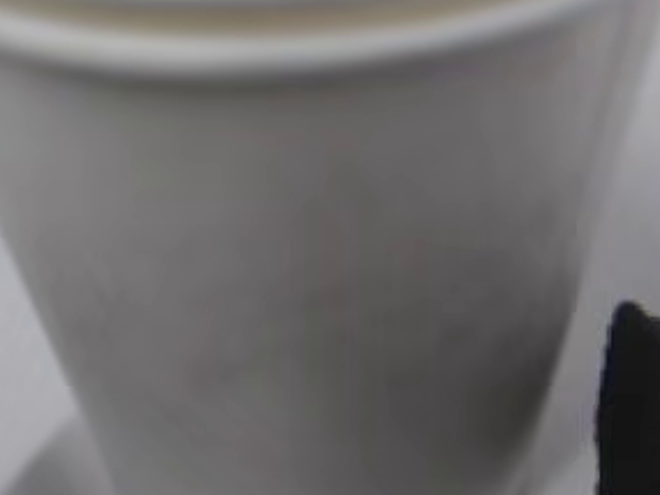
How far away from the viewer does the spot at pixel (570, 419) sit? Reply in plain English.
In camera coordinates, the spot at pixel (570, 419) has a depth of 15.2 centimeters.
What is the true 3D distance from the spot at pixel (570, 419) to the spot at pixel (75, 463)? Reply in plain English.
A straight line from the spot at pixel (570, 419) to the spot at pixel (75, 463) would be 6.5 centimeters long.
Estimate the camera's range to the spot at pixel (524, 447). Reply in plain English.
The spot at pixel (524, 447) lies at roughly 14.5 centimeters from the camera.
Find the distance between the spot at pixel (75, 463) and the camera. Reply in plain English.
The camera is separated from the spot at pixel (75, 463) by 15.0 centimeters.
